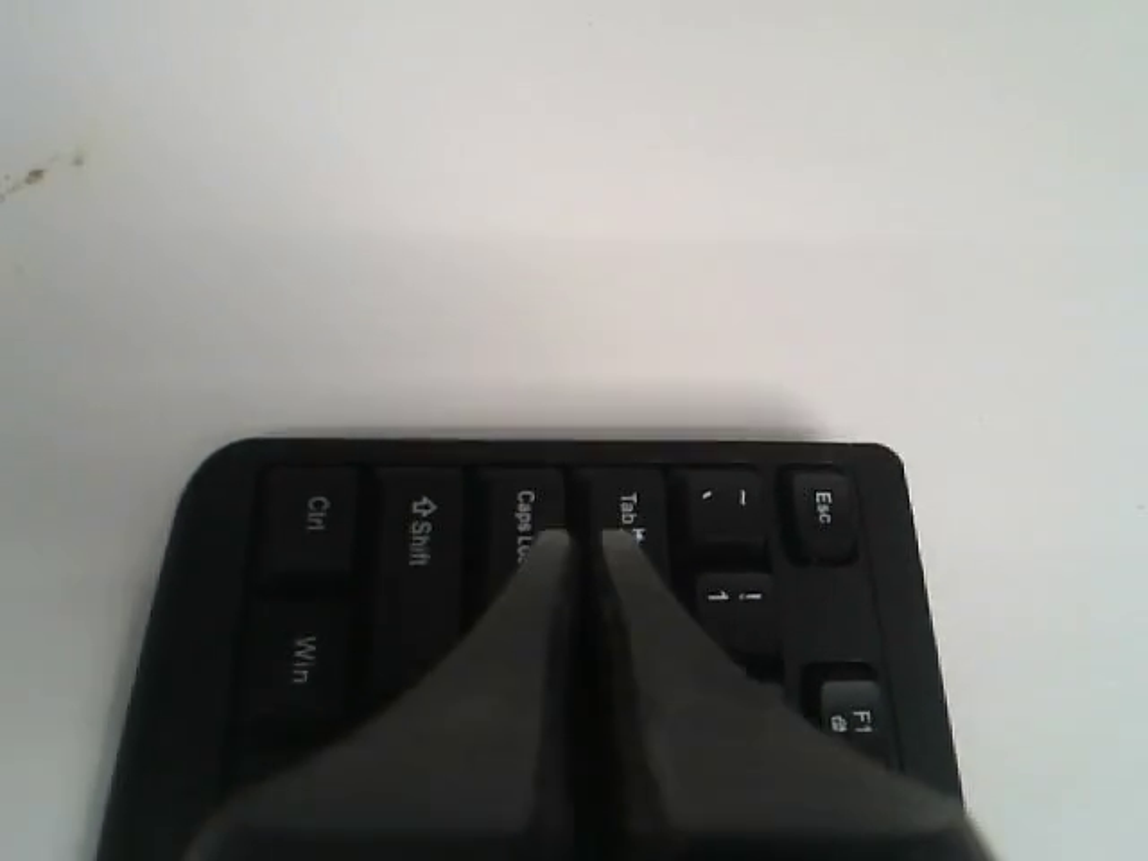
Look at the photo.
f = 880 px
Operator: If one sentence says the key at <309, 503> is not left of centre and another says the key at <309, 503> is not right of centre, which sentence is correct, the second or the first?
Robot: The second.
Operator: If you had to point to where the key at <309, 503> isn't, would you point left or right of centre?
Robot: Right.
